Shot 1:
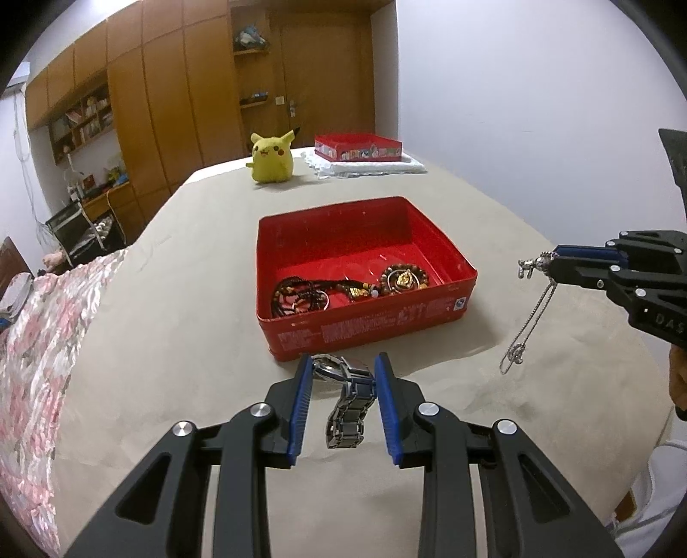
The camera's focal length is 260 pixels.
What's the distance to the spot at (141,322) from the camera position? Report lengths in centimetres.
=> 32.6cm.
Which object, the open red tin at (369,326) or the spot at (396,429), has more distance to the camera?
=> The open red tin at (369,326).
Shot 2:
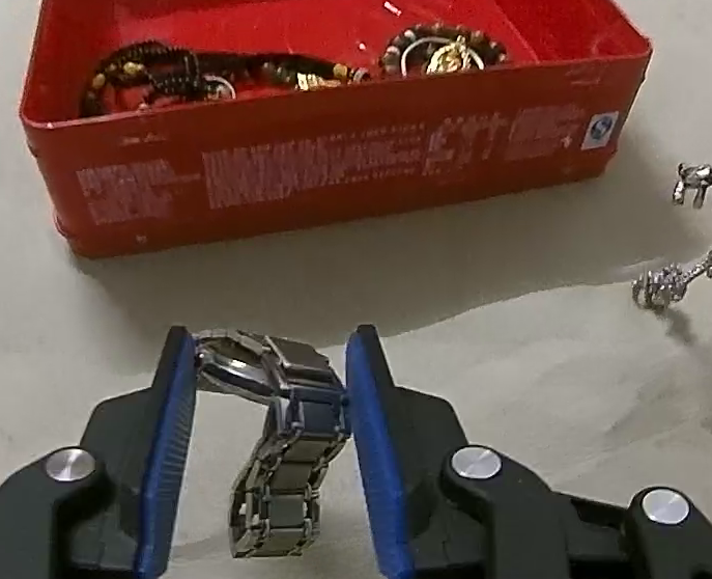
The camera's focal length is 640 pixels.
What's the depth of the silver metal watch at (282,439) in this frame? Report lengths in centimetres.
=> 11.6cm.
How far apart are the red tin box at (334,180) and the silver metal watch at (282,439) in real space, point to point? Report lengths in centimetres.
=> 13.2cm.
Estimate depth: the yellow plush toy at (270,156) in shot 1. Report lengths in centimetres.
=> 63.9cm.
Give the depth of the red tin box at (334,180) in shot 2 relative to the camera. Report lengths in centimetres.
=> 23.0cm.
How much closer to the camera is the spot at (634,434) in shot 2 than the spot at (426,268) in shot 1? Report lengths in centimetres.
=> 18.2cm.
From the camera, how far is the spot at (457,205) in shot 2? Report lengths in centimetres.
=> 26.1cm.
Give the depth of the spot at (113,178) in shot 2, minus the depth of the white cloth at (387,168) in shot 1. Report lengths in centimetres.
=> -53.4cm.
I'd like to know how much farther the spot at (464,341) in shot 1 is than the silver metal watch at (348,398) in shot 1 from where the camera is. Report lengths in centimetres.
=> 17.8cm.
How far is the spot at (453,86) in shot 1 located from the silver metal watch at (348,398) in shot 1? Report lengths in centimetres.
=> 180.3cm.
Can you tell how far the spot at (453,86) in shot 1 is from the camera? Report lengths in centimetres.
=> 114.2cm.
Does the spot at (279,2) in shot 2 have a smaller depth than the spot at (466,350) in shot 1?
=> No.
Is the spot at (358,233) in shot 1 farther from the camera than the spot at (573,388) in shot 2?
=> Yes.
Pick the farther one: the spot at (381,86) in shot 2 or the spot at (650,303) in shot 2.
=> The spot at (650,303) in shot 2.
